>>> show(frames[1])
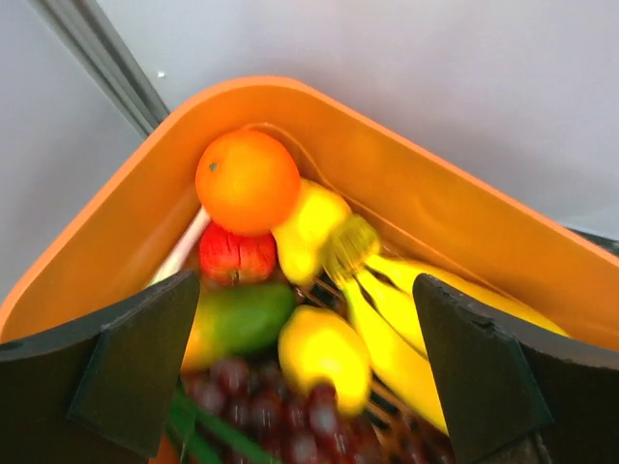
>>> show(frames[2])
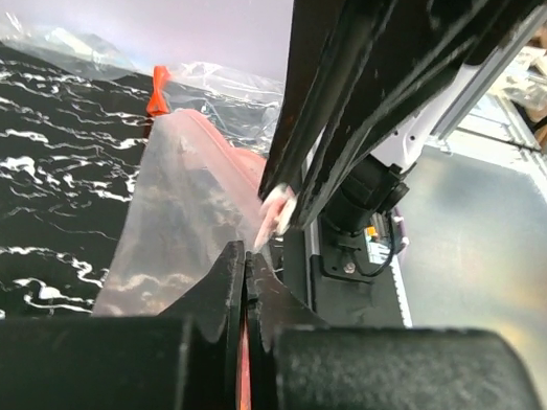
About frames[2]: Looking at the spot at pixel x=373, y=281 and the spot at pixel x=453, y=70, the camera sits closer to the spot at pixel x=453, y=70.
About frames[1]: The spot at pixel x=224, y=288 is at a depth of 30.9 cm.
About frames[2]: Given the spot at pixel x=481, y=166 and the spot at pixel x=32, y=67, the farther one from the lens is the spot at pixel x=481, y=166.
